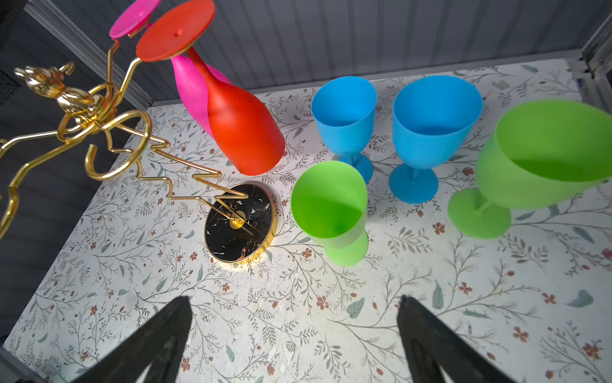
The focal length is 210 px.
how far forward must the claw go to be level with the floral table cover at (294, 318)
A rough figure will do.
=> Approximately 15 centimetres
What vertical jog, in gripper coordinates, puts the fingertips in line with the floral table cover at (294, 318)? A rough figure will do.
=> 24 centimetres down
